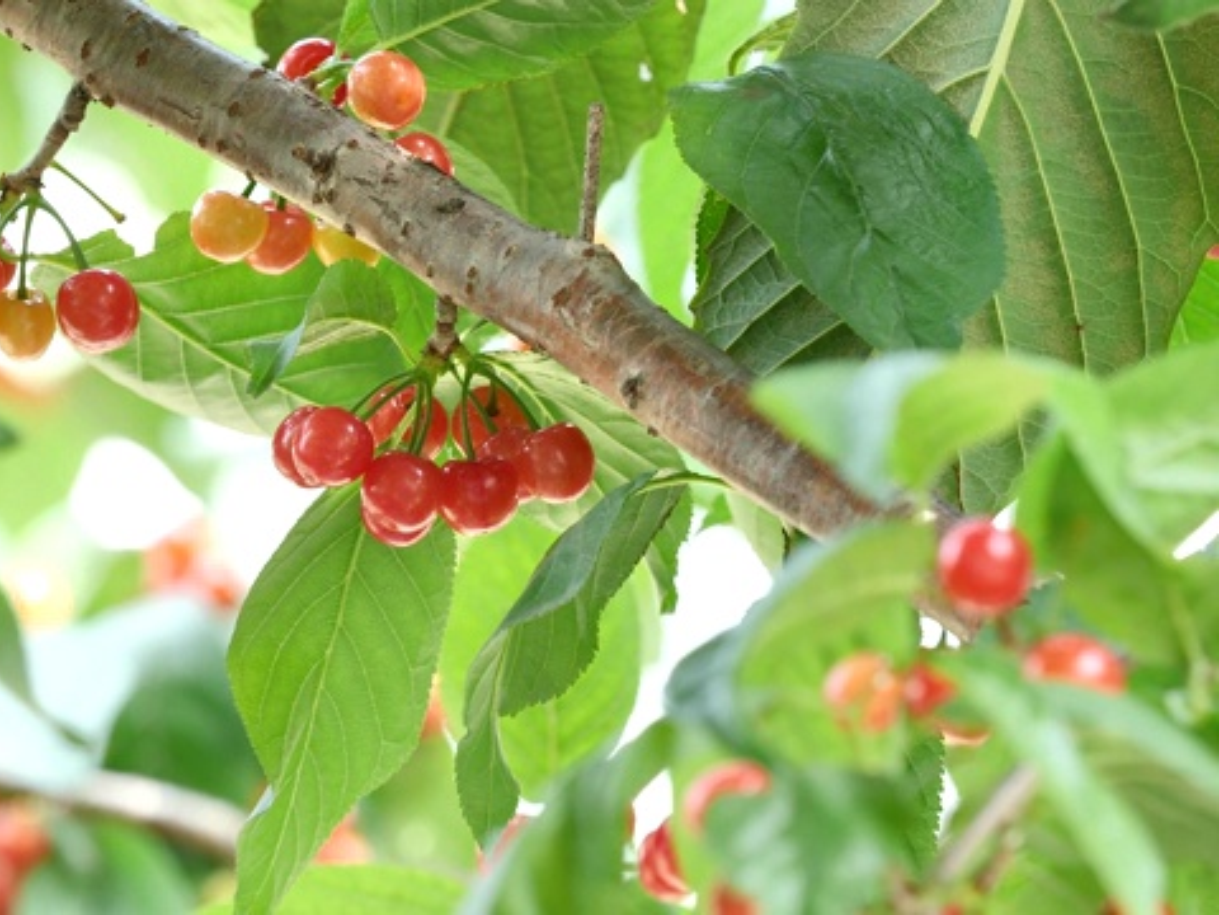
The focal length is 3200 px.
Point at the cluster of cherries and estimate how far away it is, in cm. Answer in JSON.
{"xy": [415, 448], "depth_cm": 82.9}
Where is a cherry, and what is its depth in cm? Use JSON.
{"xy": [984, 568], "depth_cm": 56.3}
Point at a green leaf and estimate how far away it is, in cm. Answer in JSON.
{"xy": [552, 636], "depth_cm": 78.1}
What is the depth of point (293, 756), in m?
0.812
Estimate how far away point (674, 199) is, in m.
1.050
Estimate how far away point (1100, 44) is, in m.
0.811
